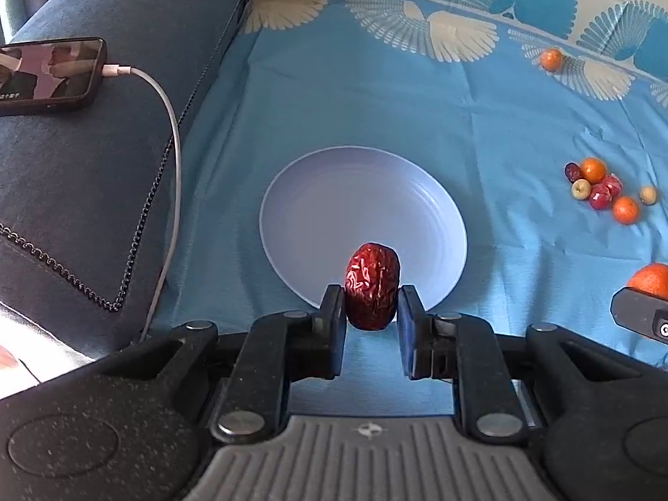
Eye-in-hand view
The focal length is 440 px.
Prompt: If the wrinkled red date were picked up and set down at the phone, which way would it have moved across the image: left or right?
Response: left

Prompt: Check this for me: is the wrinkled red date narrower than 3 centimeters? Yes or no?
Response: yes

Prompt: Which vertical direction in the frame gets the phone over to the wrinkled red date?
Response: down

Prompt: To reach the wrinkled red date, which is stationary, would the phone move closer to the camera or farther from the camera?
Response: closer

